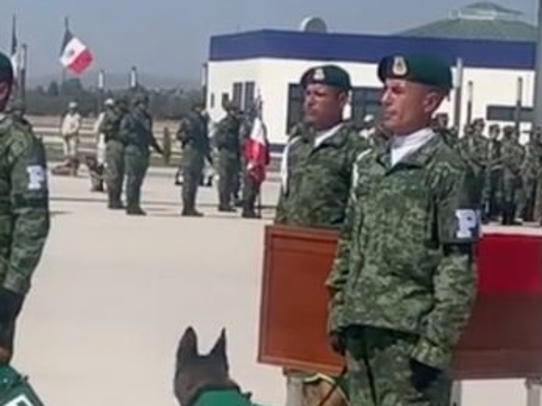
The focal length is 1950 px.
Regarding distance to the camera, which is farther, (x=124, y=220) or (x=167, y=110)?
(x=167, y=110)

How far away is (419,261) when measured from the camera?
6301 mm

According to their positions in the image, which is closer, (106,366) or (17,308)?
(17,308)

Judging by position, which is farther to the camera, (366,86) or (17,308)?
(366,86)

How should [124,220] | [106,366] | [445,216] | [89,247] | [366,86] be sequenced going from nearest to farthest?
[445,216] < [106,366] < [89,247] < [124,220] < [366,86]

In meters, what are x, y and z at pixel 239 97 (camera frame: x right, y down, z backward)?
(-1.00, -3.38, -62.47)

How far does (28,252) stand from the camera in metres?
7.61

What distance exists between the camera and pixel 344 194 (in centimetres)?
836

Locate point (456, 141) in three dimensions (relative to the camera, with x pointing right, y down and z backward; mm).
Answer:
(645, -214, -6754)

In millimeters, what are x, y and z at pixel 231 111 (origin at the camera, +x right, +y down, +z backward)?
(-587, -1376, -29388)

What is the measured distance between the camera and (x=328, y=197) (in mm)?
8342

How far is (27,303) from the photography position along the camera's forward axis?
15.1 meters

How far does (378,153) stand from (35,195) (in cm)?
175

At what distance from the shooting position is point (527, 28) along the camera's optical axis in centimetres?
7136

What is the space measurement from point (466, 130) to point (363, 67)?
105 feet

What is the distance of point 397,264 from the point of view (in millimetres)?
6318

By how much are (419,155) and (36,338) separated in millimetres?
7302

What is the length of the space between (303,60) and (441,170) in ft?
186

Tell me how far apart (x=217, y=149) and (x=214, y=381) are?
74.6 feet

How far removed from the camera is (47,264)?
18.8 meters

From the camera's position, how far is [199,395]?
661 centimetres

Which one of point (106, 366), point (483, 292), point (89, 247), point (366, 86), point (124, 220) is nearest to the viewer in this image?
point (483, 292)

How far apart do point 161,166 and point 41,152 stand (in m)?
46.2
